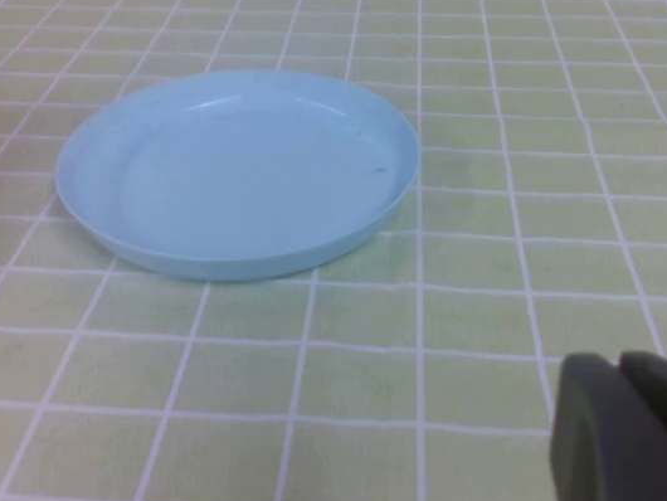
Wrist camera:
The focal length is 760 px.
[request] the blue plate seen at (x=238, y=171) further than 800 millimeters from cam
Answer yes or no.
[reply] no
[request] what depth is the surface at (x=50, y=224) at
[reply] 398 millimeters
[request] What depth would a depth sensor at the camera report for the surface at (x=176, y=33)?
[reply] 595 millimeters
[request] In this image, is the surface at (x=50, y=259) over 850 millimeters away from the camera? Answer yes or no.
[reply] no
